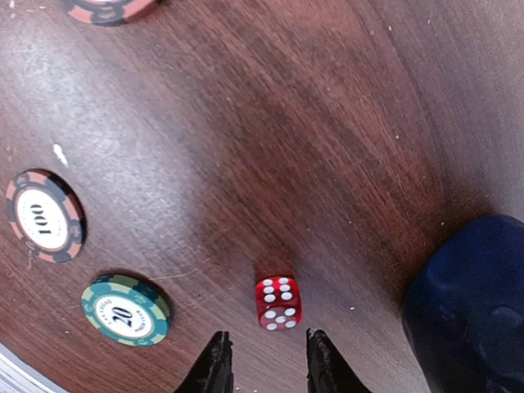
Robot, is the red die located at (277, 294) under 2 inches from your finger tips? Yes
